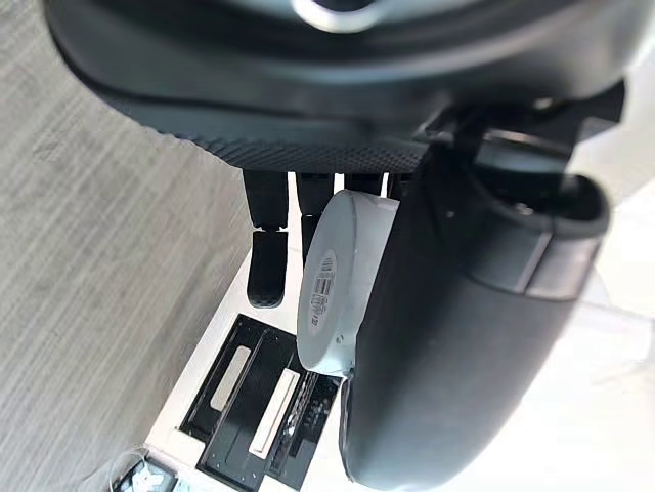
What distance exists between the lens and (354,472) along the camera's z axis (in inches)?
2.98

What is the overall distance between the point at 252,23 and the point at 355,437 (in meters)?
0.08

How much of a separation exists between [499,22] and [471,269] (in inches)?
1.19

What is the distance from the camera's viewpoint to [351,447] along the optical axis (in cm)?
7.4

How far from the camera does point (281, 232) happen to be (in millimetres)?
155

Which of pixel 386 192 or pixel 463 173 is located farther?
pixel 386 192

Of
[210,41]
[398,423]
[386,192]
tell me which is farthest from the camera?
[386,192]

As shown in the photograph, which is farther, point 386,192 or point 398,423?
point 386,192

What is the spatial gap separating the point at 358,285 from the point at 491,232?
0.05m

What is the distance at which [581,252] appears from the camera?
0.136 feet

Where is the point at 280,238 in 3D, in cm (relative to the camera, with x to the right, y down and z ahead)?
(-3.1, -1.1, 15.4)

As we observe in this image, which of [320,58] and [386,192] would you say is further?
[386,192]

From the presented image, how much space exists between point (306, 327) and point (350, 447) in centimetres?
5.2

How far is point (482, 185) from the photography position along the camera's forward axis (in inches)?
1.68

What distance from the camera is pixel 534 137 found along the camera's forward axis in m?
0.04

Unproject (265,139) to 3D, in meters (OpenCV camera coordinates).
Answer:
(-0.015, -0.023, 0.059)

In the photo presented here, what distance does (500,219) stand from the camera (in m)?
0.04

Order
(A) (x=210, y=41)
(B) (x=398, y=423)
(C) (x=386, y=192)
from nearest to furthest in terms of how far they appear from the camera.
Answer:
1. (A) (x=210, y=41)
2. (B) (x=398, y=423)
3. (C) (x=386, y=192)

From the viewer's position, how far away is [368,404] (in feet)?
0.21

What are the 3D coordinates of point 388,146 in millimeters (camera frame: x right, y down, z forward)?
(11, -28, 75)

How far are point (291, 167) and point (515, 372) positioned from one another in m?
0.09

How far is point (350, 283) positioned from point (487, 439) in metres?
0.05

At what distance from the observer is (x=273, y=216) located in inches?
5.74
